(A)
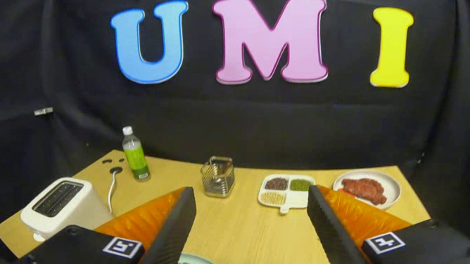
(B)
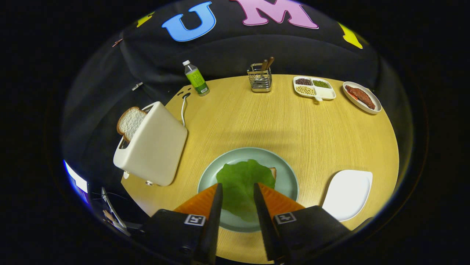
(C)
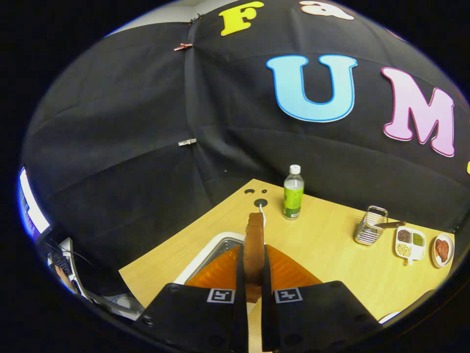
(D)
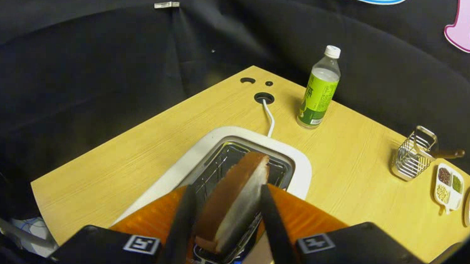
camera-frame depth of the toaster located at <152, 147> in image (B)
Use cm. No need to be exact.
Somewhere near 22cm.
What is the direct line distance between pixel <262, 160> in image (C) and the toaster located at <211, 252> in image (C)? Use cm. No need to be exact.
Approximately 58cm.
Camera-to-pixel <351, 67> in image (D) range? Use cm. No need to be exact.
Estimated at 49cm.
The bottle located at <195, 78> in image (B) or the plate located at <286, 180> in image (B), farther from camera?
The bottle sits farther back.
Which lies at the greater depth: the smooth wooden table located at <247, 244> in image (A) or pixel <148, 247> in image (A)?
the smooth wooden table located at <247, 244> in image (A)
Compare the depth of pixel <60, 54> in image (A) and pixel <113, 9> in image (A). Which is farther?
That's pixel <60, 54> in image (A).
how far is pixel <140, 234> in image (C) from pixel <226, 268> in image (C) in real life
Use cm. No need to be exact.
Roughly 82cm in a straight line.
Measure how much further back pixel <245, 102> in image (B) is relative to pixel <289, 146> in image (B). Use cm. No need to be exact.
15cm farther.
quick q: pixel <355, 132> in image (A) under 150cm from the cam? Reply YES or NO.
YES.
